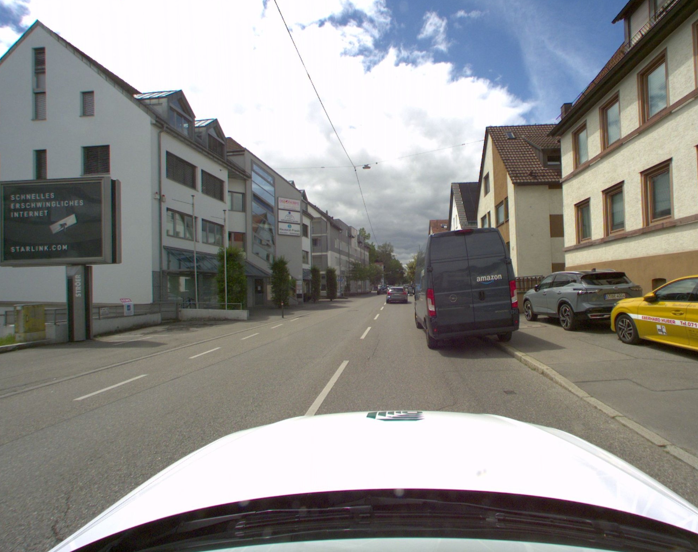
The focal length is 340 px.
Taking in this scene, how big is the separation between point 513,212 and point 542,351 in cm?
1533

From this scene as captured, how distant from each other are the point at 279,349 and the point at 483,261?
566 centimetres

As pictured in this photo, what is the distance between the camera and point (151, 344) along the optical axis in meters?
11.3

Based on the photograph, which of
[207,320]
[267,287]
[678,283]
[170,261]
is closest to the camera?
[678,283]

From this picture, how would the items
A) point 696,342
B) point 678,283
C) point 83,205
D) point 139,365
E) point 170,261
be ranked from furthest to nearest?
point 170,261 > point 83,205 > point 139,365 > point 678,283 > point 696,342

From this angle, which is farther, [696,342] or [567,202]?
[567,202]

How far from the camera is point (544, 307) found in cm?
983

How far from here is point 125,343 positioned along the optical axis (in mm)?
11626

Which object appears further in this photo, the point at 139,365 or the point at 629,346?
the point at 139,365

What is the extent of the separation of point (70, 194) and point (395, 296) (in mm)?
21483

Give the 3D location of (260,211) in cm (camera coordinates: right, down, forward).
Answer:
(-812, -608, 3400)

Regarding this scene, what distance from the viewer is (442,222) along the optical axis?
215 feet

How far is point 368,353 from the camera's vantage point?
796 cm

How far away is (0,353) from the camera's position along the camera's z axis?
424 inches

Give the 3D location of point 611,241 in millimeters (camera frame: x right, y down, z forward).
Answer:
(8685, -1140, 10320)

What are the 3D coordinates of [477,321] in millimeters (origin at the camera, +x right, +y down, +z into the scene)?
(2853, 979, 7194)

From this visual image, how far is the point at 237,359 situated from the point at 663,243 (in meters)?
11.3

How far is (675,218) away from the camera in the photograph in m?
7.71

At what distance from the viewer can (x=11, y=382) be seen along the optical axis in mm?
7134

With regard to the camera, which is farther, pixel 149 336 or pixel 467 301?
pixel 149 336

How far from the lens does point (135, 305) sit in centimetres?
1576

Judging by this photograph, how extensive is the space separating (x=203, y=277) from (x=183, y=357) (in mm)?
15697

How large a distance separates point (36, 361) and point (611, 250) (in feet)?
53.8
